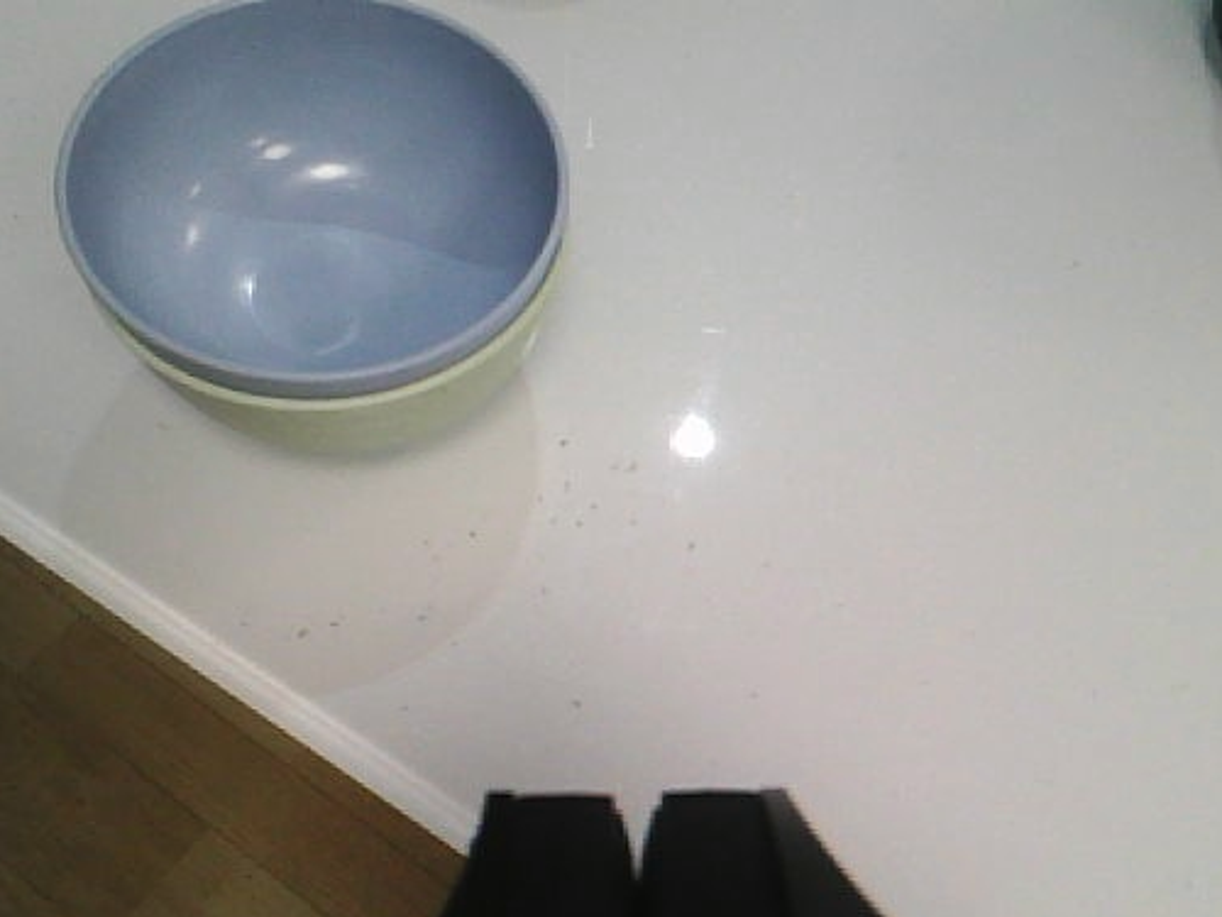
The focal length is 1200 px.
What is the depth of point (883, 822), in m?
0.320
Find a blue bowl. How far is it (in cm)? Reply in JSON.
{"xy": [311, 189], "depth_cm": 38.3}
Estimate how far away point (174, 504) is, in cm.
35.4
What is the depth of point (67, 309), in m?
0.384
